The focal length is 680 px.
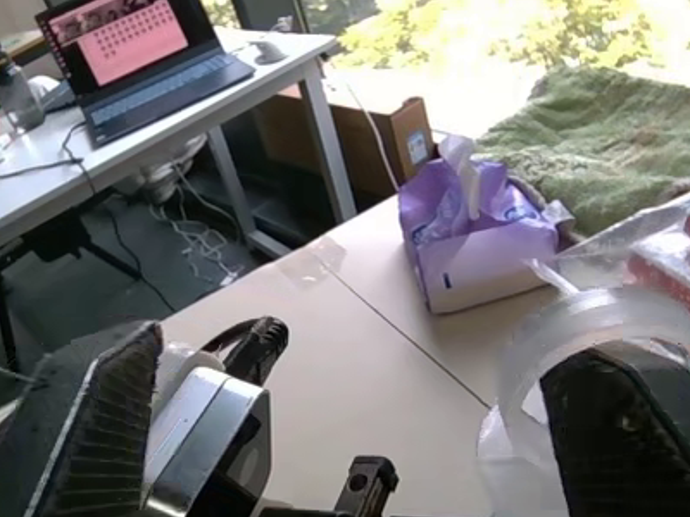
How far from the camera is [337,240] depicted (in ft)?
2.12

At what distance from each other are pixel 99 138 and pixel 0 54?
41.6 cm

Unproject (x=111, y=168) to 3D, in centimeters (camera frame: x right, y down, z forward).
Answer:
(-41.7, -16.1, 120.6)

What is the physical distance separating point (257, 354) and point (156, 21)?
1.43m

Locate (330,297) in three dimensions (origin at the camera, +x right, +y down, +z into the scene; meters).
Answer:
(-0.013, 0.033, 0.570)

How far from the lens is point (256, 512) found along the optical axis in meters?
0.18

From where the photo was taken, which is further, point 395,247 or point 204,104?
point 204,104

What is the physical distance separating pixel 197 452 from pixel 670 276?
1.177 feet

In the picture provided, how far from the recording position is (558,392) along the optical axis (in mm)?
96

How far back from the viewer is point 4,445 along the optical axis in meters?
0.06

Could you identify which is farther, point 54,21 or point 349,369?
point 54,21

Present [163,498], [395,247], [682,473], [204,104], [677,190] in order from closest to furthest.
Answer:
[682,473] < [163,498] < [677,190] < [395,247] < [204,104]

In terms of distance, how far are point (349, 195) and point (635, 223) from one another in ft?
3.65

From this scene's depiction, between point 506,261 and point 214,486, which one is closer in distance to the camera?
point 214,486

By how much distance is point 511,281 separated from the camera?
490mm

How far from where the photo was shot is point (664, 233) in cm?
43.3

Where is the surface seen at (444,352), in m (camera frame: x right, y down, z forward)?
(0.067, 0.065, 0.474)

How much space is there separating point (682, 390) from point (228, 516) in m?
0.10

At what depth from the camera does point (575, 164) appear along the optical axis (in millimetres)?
583

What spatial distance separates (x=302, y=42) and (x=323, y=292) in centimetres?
96.4

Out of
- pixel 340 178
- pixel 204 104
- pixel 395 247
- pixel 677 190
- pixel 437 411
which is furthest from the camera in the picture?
pixel 340 178

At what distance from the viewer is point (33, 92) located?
157.6 centimetres

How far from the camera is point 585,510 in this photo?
0.09 meters
